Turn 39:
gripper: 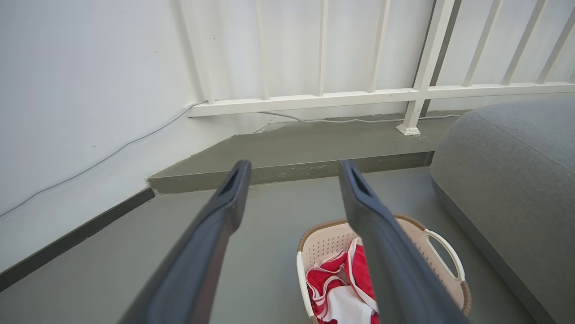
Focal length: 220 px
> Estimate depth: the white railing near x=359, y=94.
About 79.9 cm from the camera.
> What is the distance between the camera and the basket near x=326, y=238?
Maybe 49.0 cm.
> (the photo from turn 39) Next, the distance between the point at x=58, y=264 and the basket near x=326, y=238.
Close to 72.4 cm.
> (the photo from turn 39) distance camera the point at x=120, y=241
It's roughly 61.7 cm from the lens.
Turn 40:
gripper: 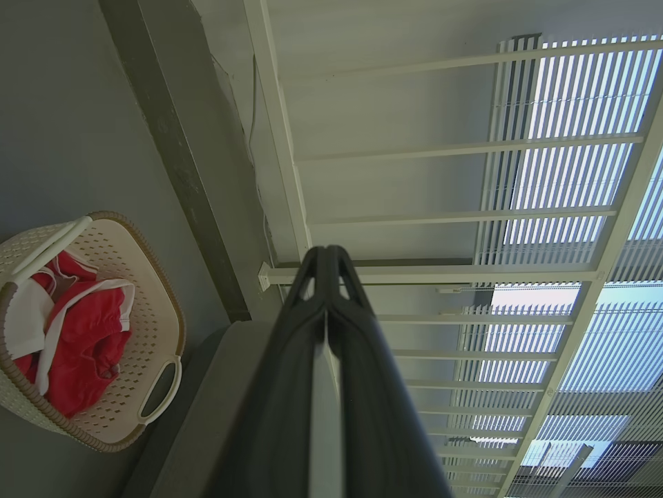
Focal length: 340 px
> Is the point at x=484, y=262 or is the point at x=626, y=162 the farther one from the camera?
The point at x=484, y=262 is the farther one.
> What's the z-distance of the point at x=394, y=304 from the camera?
The point at x=394, y=304 sits about 127.3 cm away.
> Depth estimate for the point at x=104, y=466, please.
Depth: 54.7 cm.
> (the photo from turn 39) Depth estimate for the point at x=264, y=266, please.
55.2 cm.
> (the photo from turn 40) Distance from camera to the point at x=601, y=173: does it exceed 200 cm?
no
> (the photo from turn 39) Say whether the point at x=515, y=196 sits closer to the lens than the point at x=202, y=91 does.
yes
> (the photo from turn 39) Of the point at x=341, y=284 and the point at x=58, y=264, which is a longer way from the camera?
Looks like the point at x=58, y=264.
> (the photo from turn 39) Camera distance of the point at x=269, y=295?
49.5 cm, roughly.
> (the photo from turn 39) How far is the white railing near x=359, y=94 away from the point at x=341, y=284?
Around 61.9 cm.
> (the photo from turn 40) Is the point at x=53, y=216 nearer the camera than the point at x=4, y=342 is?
no
